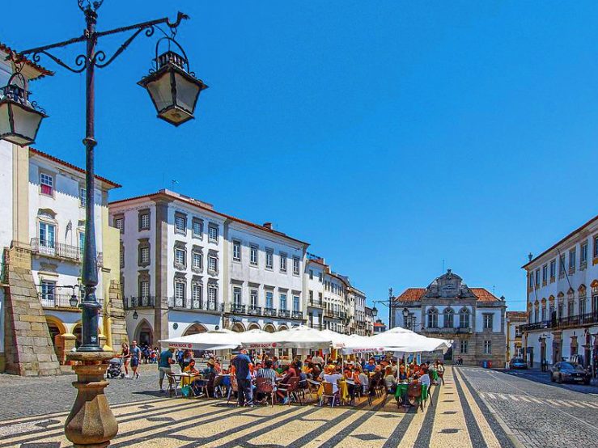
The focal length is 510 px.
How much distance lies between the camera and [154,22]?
213 inches

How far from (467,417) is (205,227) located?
31.2 meters

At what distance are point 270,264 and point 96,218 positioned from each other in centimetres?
2210

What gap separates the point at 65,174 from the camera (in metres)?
26.9

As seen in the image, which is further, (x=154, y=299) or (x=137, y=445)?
(x=154, y=299)

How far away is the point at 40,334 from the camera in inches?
814

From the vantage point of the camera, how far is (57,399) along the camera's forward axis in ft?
44.0

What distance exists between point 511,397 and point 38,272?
21.7m

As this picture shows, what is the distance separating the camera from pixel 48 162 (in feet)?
83.9

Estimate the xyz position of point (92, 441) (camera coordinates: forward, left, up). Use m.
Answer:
(5.13, 2.08, -2.20)

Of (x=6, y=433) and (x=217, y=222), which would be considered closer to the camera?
(x=6, y=433)

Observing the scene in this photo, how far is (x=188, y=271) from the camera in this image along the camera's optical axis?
38791 millimetres

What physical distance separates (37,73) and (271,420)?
19.0 meters

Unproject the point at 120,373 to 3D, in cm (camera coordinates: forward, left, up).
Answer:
(2068, 726, -607)

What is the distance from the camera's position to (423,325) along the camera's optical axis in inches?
2716

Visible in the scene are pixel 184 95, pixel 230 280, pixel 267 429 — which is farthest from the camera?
pixel 230 280

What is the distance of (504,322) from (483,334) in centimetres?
330

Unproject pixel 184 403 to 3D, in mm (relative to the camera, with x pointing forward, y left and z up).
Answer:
(13783, 3114, -4856)

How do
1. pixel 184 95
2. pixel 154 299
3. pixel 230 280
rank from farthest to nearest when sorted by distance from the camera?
pixel 230 280 → pixel 154 299 → pixel 184 95

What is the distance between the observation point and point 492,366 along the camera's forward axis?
207ft

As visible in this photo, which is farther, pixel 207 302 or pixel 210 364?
pixel 207 302

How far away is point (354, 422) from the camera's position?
11.1m

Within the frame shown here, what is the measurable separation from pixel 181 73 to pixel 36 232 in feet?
75.2
